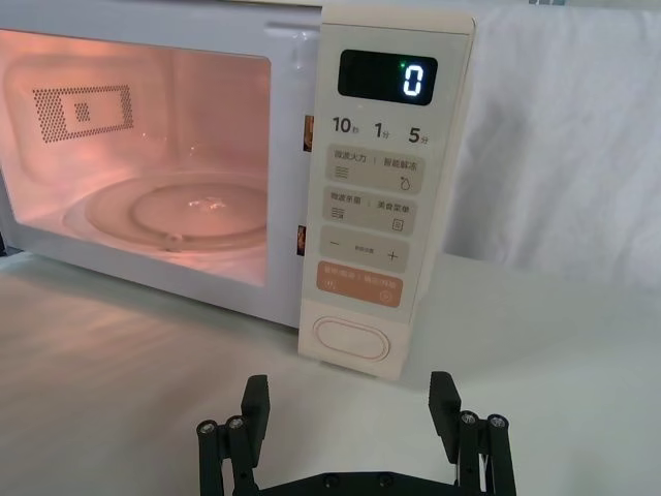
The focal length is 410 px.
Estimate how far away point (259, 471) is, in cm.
24.1
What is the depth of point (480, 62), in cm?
52.0
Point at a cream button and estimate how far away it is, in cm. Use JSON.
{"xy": [351, 337], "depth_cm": 29.2}
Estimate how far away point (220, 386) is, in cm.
29.6
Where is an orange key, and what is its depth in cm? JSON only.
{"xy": [360, 284], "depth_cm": 27.2}
